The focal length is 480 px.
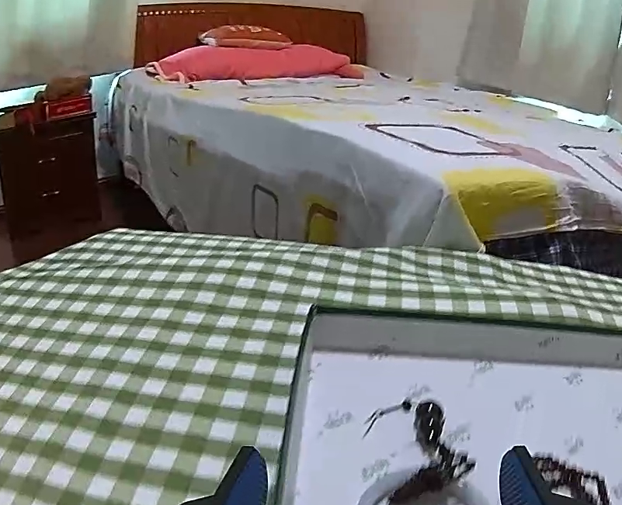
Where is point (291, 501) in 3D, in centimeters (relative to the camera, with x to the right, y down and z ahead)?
(-1.3, 12.0, 21.2)

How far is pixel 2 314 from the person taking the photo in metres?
0.38

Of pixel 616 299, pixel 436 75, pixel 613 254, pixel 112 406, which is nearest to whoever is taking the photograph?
pixel 112 406

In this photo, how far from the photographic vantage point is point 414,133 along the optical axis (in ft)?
2.57

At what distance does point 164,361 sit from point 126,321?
7.0cm

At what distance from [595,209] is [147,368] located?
2.404 ft

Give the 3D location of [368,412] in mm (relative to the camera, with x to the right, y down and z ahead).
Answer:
(34, 97, 278)

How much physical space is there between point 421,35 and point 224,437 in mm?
2594

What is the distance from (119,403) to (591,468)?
299mm

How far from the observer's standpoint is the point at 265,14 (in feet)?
7.90

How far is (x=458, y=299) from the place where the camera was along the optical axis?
40.5 cm

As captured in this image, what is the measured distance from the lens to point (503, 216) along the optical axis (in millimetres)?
579

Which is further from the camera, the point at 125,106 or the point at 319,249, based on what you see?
the point at 125,106

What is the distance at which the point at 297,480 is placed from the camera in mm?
230

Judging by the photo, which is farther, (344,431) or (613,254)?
(613,254)

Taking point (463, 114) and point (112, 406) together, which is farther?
point (463, 114)

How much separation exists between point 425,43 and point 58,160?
1.90 meters

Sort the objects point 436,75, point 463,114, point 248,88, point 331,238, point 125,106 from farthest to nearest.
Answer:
point 436,75
point 125,106
point 248,88
point 463,114
point 331,238

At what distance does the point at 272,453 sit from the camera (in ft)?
0.82

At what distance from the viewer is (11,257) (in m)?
1.69

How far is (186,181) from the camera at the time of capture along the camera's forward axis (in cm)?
123.6

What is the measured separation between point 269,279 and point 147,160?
1.28 metres

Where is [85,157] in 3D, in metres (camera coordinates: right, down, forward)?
(-0.973, -0.439, 1.877)
